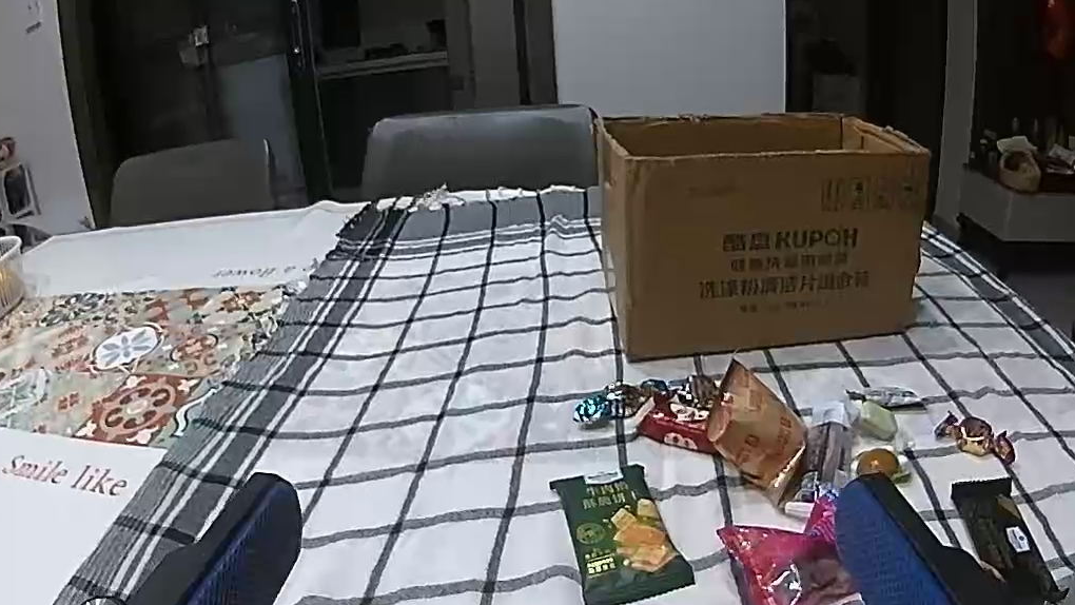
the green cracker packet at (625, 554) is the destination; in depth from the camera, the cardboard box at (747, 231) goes closer
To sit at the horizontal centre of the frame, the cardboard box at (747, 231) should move left.
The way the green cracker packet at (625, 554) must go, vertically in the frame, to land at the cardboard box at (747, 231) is up.
